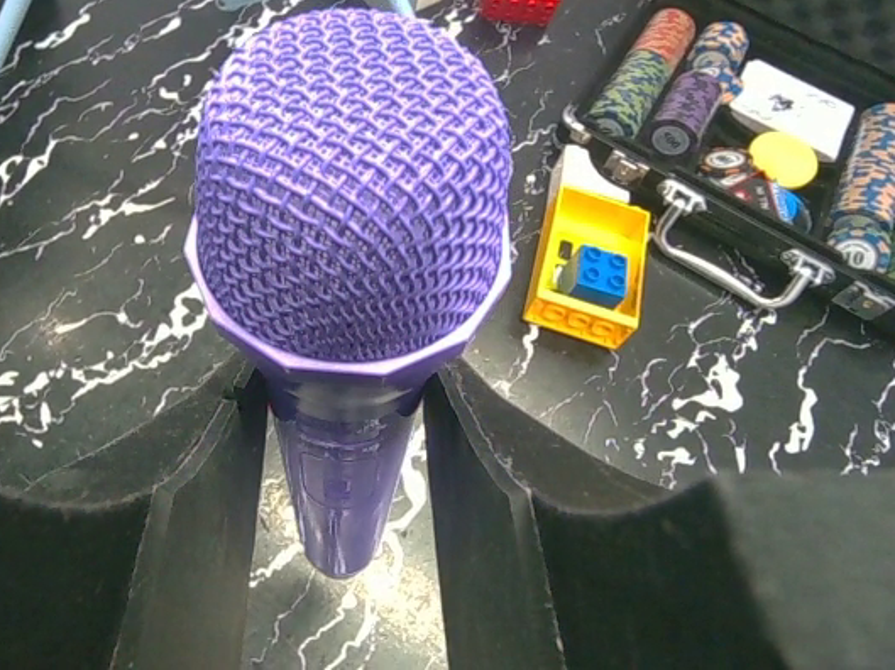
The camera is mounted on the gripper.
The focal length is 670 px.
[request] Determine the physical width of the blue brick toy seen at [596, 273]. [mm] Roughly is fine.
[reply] approximately 38 mm
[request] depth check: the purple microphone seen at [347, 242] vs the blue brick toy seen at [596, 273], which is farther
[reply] the blue brick toy
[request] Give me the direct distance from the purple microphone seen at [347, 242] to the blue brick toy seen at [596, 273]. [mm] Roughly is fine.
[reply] approximately 371 mm
